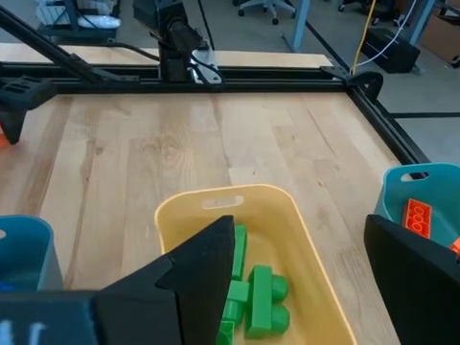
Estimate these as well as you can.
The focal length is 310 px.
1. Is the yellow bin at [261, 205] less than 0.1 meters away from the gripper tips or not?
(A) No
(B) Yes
(A) No
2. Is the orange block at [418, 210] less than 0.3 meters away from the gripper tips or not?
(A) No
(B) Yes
(A) No
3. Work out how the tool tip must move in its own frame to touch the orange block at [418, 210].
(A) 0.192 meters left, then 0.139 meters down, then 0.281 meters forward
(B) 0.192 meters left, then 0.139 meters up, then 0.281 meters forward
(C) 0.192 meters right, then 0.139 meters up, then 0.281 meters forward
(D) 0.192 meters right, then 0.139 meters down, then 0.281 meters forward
(D) 0.192 meters right, then 0.139 meters down, then 0.281 meters forward
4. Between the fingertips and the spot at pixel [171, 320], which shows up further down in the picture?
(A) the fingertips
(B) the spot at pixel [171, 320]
(B) the spot at pixel [171, 320]
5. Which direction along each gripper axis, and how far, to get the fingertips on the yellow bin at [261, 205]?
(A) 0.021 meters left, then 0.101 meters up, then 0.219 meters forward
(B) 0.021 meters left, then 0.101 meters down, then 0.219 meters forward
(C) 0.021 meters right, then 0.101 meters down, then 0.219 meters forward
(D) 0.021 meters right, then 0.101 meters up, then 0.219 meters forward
(B) 0.021 meters left, then 0.101 meters down, then 0.219 meters forward
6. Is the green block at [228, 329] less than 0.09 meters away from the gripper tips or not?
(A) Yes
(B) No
(B) No
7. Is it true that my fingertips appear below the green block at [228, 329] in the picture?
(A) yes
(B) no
(B) no
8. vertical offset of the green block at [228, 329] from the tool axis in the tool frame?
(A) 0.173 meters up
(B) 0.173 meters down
(B) 0.173 meters down
